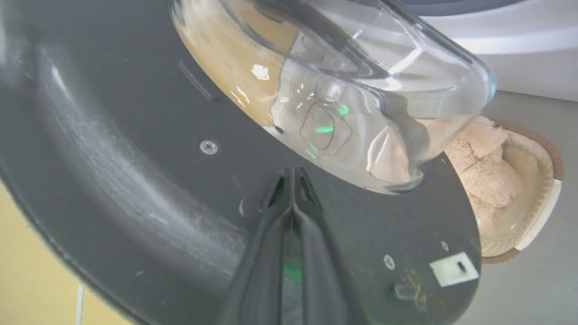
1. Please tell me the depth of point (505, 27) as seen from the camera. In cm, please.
About 26.5 cm.
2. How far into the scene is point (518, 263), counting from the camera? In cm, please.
About 41.1 cm.
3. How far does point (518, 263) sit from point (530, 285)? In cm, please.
About 4.2 cm.
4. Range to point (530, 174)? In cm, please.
About 32.6 cm.
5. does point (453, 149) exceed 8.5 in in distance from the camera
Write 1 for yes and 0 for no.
1
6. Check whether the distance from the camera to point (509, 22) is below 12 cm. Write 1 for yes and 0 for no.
0
